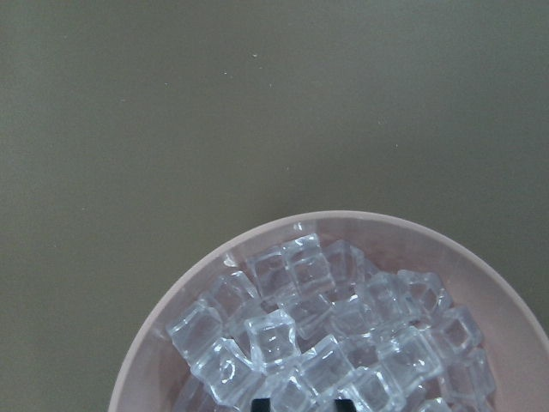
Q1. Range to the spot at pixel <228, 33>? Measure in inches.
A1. 11.3 in

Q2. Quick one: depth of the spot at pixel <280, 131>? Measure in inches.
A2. 11.0 in

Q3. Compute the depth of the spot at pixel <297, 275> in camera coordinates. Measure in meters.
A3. 0.197 m

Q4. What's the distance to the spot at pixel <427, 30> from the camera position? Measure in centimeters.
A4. 29.3 cm

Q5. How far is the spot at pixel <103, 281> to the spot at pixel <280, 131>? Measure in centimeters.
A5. 15.6 cm

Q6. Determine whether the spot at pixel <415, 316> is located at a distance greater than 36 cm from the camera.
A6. no

